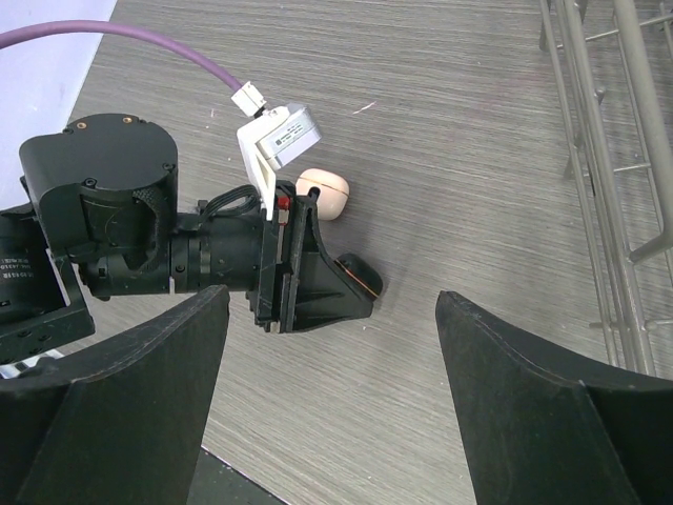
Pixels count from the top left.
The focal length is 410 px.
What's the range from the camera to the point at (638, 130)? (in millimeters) 316 mm
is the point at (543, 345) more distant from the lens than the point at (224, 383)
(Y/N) N
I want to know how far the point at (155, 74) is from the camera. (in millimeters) 523 mm
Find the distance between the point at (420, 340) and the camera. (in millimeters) 349 mm
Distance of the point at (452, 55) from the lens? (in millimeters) 385 mm
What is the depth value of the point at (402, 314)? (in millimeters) 359 mm
